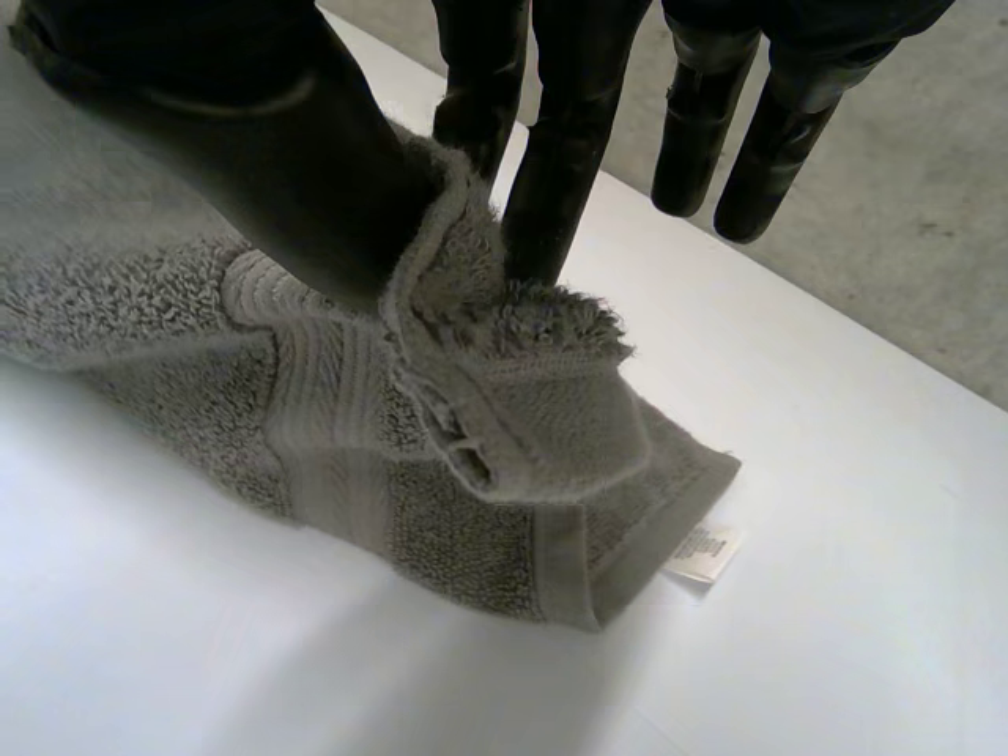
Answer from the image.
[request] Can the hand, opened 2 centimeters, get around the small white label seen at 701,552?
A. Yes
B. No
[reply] B
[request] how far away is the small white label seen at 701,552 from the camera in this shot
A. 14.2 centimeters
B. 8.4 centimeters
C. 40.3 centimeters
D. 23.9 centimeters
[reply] C
